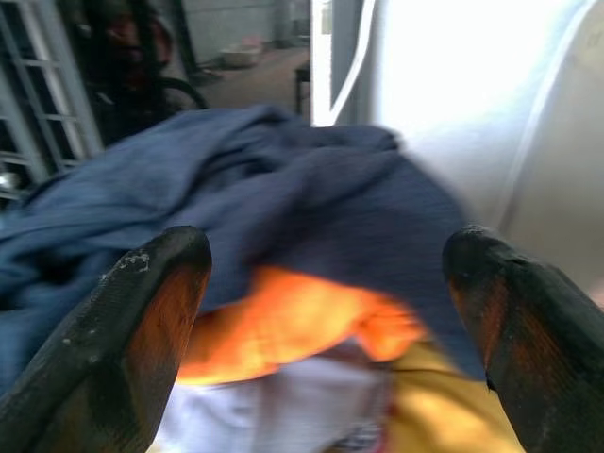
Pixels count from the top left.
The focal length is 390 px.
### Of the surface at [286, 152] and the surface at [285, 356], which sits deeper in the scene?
the surface at [286, 152]

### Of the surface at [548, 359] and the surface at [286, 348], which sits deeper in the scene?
the surface at [286, 348]

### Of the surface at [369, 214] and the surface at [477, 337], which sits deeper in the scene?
the surface at [369, 214]

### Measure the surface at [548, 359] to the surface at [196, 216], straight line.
approx. 0.130 metres

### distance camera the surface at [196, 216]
approx. 0.159 metres

